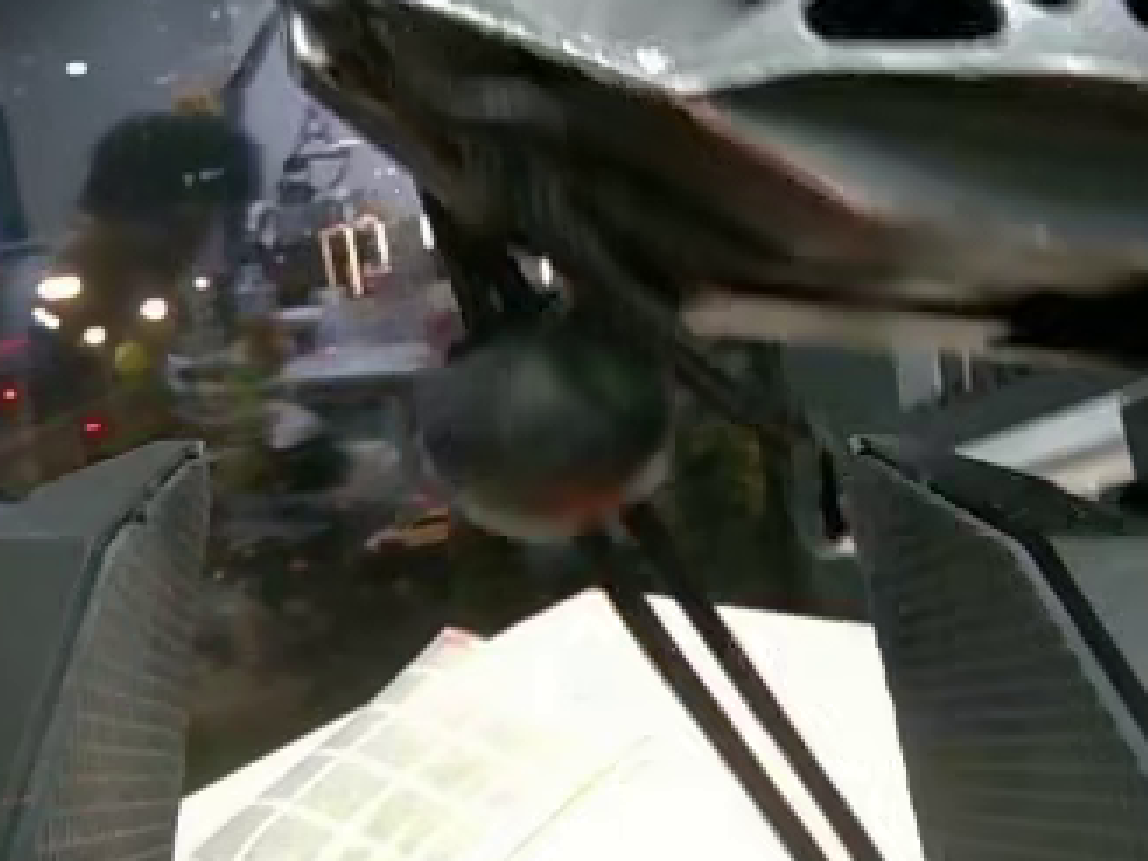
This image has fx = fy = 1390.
Check whether the width of the dark bead is under 0.7 centimeters. Yes or no? Answer: no
Tell me the distance from the viewpoint to the dark bead. In centimetres, please. Answer: 9.4 centimeters
